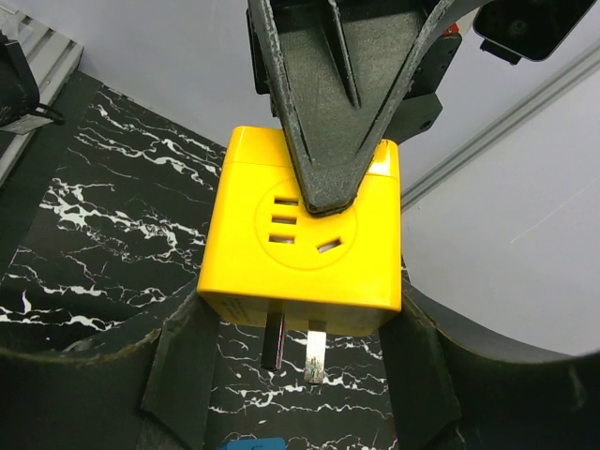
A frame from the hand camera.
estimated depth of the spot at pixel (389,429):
549 mm
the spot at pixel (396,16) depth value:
123 mm
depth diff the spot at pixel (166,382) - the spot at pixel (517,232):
-593 mm
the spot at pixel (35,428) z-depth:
48 mm
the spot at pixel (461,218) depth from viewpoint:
786 mm
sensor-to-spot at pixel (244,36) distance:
595 mm
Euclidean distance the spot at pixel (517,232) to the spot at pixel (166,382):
733 mm
